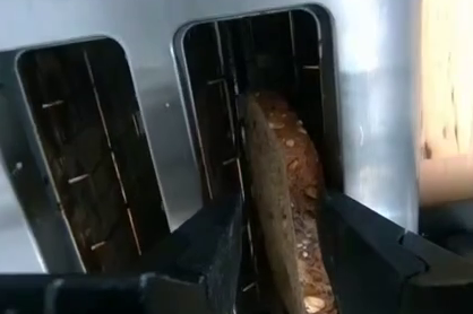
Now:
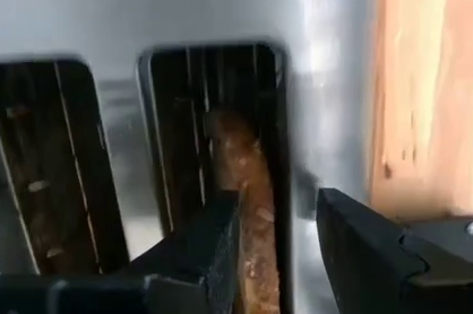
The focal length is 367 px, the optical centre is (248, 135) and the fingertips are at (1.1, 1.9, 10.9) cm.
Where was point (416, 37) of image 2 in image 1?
[455, 6]
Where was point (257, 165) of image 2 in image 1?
[304, 145]
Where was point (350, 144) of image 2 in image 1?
[400, 126]
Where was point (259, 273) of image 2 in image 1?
[312, 254]
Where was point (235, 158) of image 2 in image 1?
[281, 139]
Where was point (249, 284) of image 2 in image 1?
[301, 265]
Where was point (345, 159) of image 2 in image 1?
[396, 143]
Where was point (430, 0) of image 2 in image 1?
out of view
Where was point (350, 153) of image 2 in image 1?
[400, 136]
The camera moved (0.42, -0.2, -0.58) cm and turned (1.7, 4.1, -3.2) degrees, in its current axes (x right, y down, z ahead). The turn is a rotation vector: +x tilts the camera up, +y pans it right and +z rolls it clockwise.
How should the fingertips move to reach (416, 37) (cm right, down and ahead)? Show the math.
Match in image 1: (455, 6)
Lens distortion: small
Without the rotation = (455, 6) rotated by (-1.7, -4.1, 3.2) degrees = (426, 33)
Parallax in x = 426 − 416 = 10 px
Pixels from centre = 426 − 248 = 178 px
Depth = (focal length × move right − pixels from centre × move ahead) ÷ parallax = (367 × 0.42 − 178 × (-0.58)) ÷ 10 = (154.14 − (-103.24)) ÷ 10 = 257.38 ÷ 10 = 25.7 cm
Right of the camera = (x − centre x) × depth ÷ focal length = (416 − 248) × 25.7 ÷ 367 = 11.8 cm
Down from the camera = (y − centre y) × depth ÷ focal length = (37 − 135) × 25.7 ÷ 367 = -6.9 cm
Offset = (right, down, depth) − fingertips = (11.8, -6.9, 25.7) − (1.1, 1.9, 10.9) = (10.7, -8.8, 14.8) cm
Between the fingers? no
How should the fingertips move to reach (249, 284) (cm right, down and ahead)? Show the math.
Match in image 1: (301, 265)
Lens distortion: small
Without the rotation = (301, 265) rotated by (-1.7, -4.1, 3.2) degrees = (267, 278)
Parallax in x = 267 − 249 = 18 px
Pixels from centre = 267 − 248 = 19 px
Depth = (focal length × move right − pixels from centre × move ahead) ÷ parallax = (367 × 0.42 − 19 × (-0.58)) ÷ 18 = (154.14 − (-11.02)) ÷ 18 = 165.16 ÷ 18 = 9.2 cm
Right of the camera = (x − centre x) × depth ÷ focal length = (249 − 248) × 9.2 ÷ 367 = 0.0 cm
Down from the camera = (y − centre y) × depth ÷ focal length = (284 − 135) × 9.2 ÷ 367 = 3.7 cm
Offset = (right, down, depth) − fingertips = (0.0, 3.7, 9.2) − (1.1, 1.9, 10.9) = (-1.1, 1.8, -1.7) cm
Between the fingers? maybe
